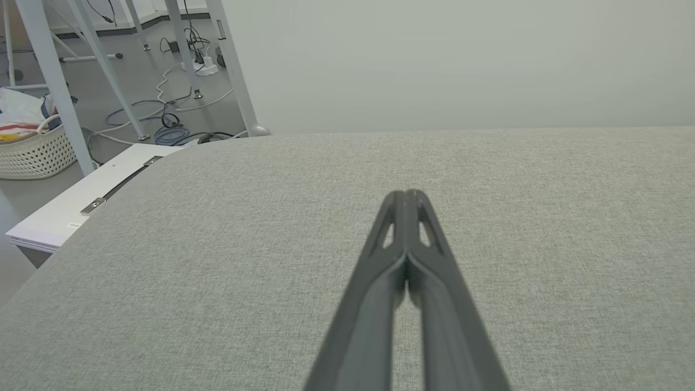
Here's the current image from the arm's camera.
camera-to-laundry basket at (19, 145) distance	113.2 cm.
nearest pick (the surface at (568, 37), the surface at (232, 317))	The surface at (232, 317).
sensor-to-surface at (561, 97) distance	58.8 cm.
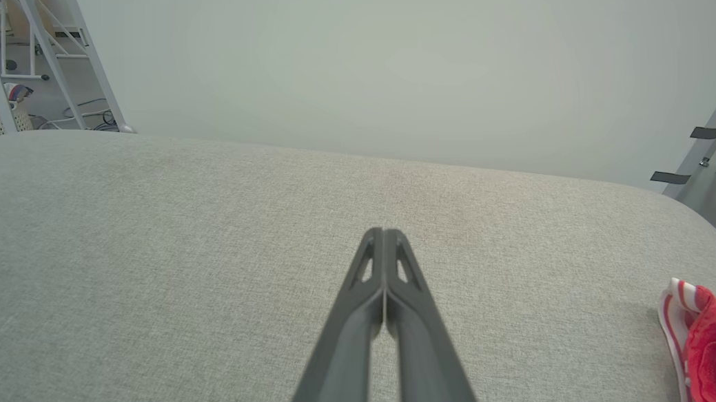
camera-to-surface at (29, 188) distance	38.7 cm.
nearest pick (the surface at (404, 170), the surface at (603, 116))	The surface at (404, 170).
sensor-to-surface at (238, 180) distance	39.9 cm.
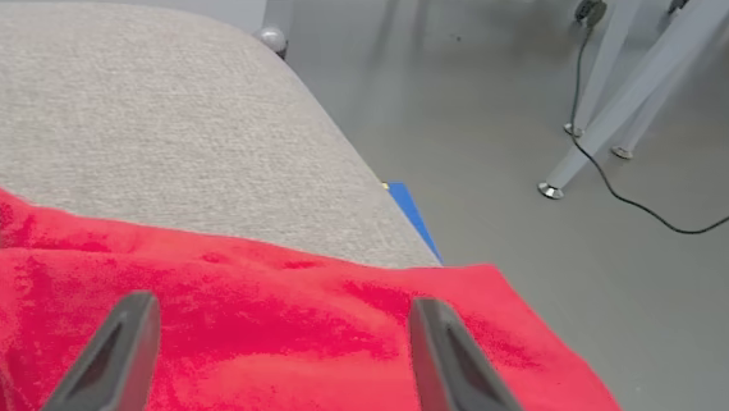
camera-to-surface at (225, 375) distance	17.9 cm.
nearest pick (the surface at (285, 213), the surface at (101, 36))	The surface at (285, 213).
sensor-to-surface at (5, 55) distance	31.7 cm.
